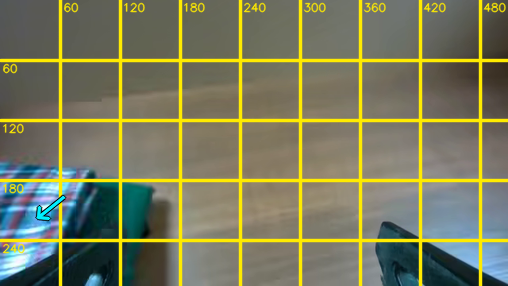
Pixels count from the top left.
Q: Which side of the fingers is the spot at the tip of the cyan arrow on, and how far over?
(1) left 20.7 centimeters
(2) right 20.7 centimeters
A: 1
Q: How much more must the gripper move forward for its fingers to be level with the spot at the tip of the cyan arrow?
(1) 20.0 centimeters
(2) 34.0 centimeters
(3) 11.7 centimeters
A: 3
